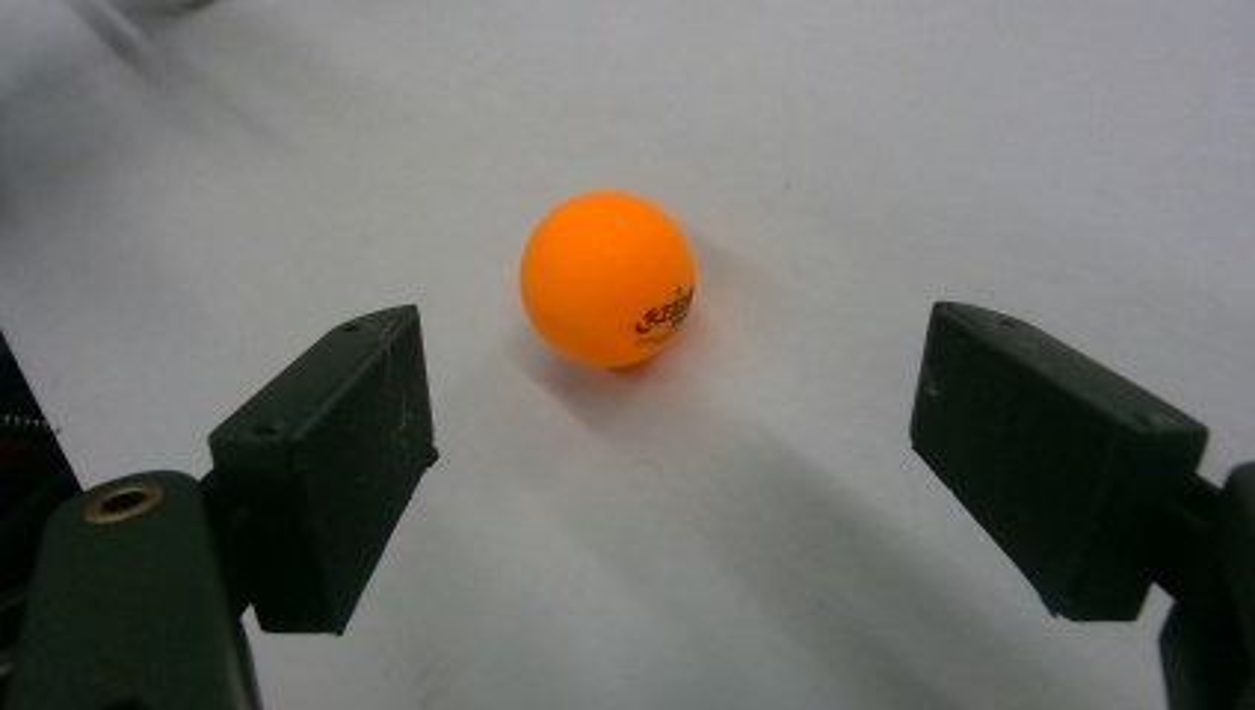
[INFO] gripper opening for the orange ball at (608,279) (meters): 0.037
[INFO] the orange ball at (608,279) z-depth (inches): 5.1
